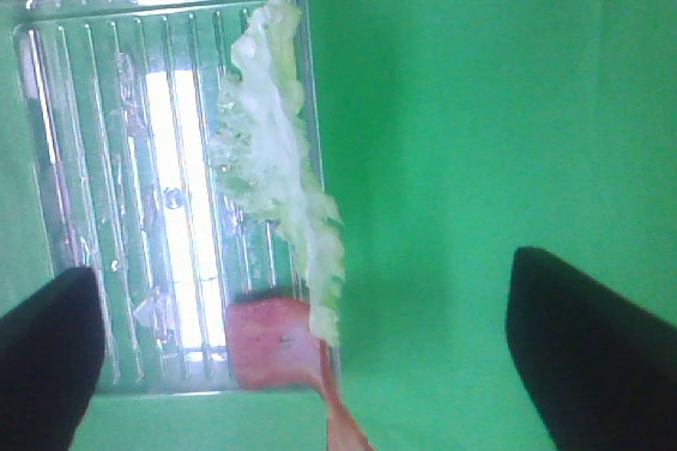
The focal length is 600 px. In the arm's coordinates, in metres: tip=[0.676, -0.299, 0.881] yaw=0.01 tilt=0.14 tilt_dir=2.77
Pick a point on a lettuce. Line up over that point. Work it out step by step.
Lettuce: at (258, 147)
Spot straight below the gripper: (312, 209)
Gap right in the picture ≈ -0.029 m
Gap up in the picture ≈ -0.013 m, ignoring height (the point only appears above the landing spot because of the viewpoint)
Picture right, in the arm's axes = (cos(yaw), sin(yaw)) = (cos(0.01), sin(0.01)) = (1.000, 0.010)
Picture up, in the arm's axes = (-sin(yaw), cos(yaw)) = (-0.010, 1.000)
Move = gap right × picture right + gap up × picture up = -0.029 × (1.000, 0.010) + (-0.013) × (-0.010, 1.000) = (-0.029, -0.013) m
Goal = tip + move = (0.676, -0.299) + (-0.029, -0.013) = (0.647, -0.312) m
Distance to move = √((-0.029)² + (-0.013)²) = 0.032 m
Lined up already (within 0.02 m)? 0.032 ≥ 0.02, so no
